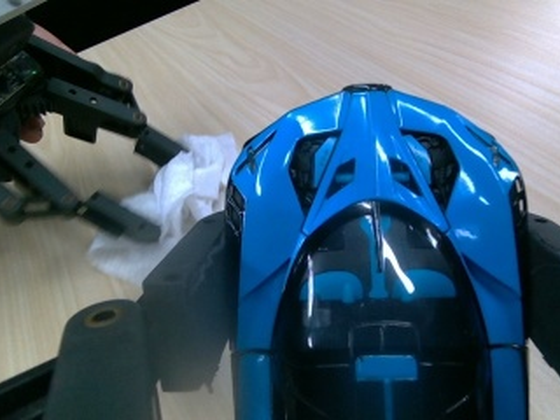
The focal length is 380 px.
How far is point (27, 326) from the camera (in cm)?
19.8
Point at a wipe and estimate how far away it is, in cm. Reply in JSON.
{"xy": [184, 196], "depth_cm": 20.8}
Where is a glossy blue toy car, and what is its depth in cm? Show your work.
Pixel: (375, 209)
Edge pixels: (240, 251), (518, 251)
Size in the image = 518 - 240 = 278 px
True size ≈ 5.4 cm
Depth = focal length × true size / size in the image = 380 × 5.4 / 278 = 7.4 cm
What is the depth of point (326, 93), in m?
0.295
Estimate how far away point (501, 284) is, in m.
0.071
